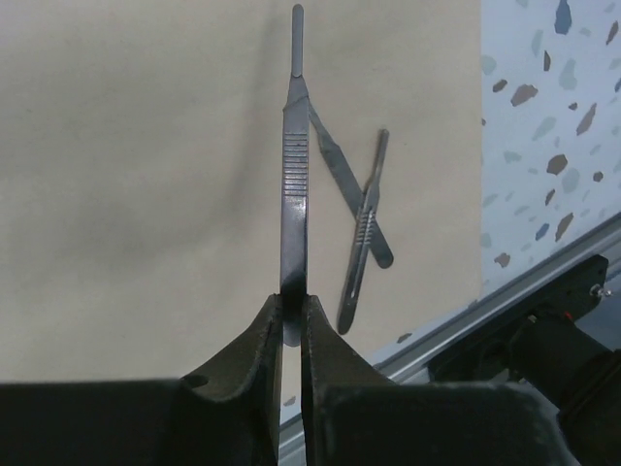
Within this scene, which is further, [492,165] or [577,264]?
[577,264]

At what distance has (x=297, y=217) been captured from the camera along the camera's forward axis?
0.444ft

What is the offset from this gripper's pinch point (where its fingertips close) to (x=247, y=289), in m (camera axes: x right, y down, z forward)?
(-0.030, 0.005, 0.059)

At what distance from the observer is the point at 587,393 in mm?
273

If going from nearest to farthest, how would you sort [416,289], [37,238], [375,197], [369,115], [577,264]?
[37,238] < [369,115] < [375,197] < [416,289] < [577,264]

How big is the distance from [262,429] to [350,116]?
0.528 ft

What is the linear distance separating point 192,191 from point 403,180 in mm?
116

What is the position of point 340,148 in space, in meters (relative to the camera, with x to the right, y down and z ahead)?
(0.012, -0.044, 0.191)

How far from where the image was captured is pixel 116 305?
0.180m

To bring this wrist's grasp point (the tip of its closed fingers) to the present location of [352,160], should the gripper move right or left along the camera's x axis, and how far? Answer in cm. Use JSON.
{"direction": "right", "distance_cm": 2.7}

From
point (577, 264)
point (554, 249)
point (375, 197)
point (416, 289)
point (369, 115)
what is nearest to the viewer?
point (369, 115)

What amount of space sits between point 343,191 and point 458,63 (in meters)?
0.090

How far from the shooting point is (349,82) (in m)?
0.177

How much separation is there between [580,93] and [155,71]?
0.261 meters

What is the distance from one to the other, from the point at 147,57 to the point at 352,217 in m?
0.126

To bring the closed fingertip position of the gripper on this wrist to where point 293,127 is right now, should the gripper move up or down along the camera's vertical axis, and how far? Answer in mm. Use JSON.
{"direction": "up", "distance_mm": 62}

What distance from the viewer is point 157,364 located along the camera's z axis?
20.5 centimetres

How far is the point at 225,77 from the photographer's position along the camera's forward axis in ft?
0.505

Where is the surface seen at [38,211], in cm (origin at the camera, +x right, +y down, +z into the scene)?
(-11.0, -1.0, 14.8)

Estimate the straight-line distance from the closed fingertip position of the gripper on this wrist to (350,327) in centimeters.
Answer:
11.9

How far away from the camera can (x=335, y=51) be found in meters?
0.168

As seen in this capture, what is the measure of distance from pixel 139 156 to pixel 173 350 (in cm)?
10.8

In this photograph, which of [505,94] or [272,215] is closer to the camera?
[272,215]

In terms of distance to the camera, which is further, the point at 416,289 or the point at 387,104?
the point at 416,289

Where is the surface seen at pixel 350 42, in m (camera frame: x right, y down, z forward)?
(0.015, -0.087, 0.169)

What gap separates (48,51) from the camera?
5.02 inches

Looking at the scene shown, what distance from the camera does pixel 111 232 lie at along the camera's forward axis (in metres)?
0.163
